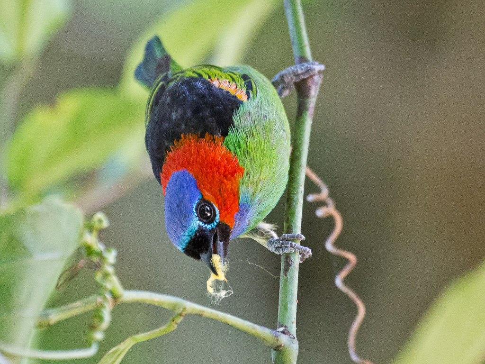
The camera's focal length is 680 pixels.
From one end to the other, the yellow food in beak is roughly 1.8 cm.
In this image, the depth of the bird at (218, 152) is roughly 29.6 cm.
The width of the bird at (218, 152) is 6.2 cm.
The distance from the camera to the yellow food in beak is 24.7 cm.
